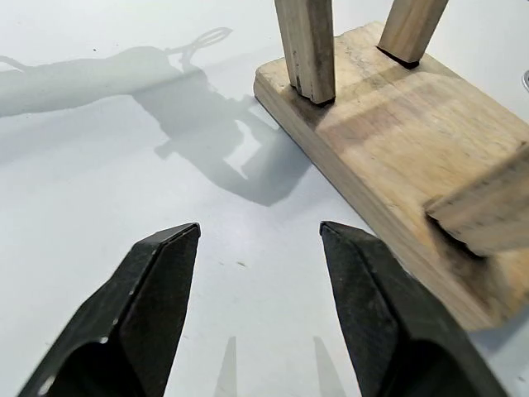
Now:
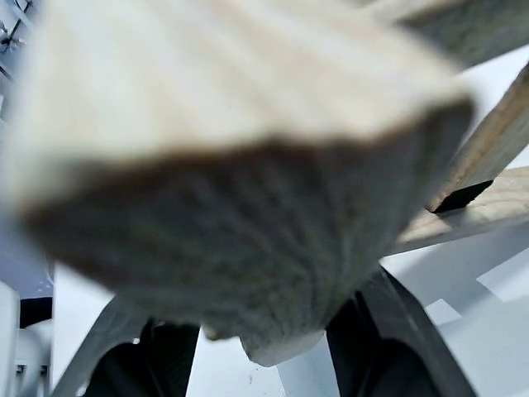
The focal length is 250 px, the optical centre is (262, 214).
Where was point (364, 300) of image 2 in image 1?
on the gripper
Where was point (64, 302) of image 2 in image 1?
out of view
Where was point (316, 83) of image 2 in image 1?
out of view
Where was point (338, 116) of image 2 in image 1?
out of view
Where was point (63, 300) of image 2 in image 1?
out of view
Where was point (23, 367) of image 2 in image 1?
out of view
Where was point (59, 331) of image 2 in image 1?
out of view
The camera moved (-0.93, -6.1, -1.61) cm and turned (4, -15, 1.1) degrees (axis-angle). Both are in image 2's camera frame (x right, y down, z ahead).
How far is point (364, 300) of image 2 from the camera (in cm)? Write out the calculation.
Same point in image 1: it moves with the camera, so can't triangulate
Depth by eye ≈ 6.1 cm
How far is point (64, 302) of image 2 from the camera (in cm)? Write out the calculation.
Same point in image 1: out of view, so can't triangulate
Depth by eye ≈ 26.8 cm
